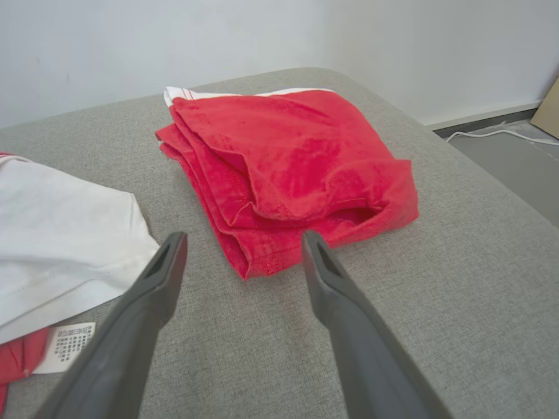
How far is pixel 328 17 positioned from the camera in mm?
532

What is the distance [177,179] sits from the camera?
230 mm

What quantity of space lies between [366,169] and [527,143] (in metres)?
1.05

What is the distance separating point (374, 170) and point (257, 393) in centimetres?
14.0

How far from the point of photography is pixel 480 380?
15.4 cm

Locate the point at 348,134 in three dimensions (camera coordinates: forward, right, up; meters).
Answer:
(0.234, 0.055, 0.061)

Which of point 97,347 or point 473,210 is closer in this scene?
point 97,347

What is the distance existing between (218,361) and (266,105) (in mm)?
176

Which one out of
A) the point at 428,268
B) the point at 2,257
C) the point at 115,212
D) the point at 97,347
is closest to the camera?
the point at 97,347

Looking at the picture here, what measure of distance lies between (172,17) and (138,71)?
0.11 metres

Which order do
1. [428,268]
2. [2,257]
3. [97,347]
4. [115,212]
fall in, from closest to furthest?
[97,347], [2,257], [115,212], [428,268]

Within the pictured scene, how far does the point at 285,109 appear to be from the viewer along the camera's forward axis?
0.22 meters

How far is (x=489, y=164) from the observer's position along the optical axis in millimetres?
843

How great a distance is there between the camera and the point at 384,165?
18.4cm

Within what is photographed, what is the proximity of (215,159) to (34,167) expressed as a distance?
0.333 ft

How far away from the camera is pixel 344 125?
0.24 meters

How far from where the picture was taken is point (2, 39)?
14.38 inches

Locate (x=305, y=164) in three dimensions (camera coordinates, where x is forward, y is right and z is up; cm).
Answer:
(19.5, 1.7, 3.0)

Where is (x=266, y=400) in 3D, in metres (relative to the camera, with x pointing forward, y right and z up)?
(0.141, -0.006, -0.095)

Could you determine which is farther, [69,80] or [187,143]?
[69,80]

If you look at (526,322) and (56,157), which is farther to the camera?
(56,157)

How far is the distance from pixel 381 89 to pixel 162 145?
0.65 metres

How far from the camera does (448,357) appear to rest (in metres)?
0.16
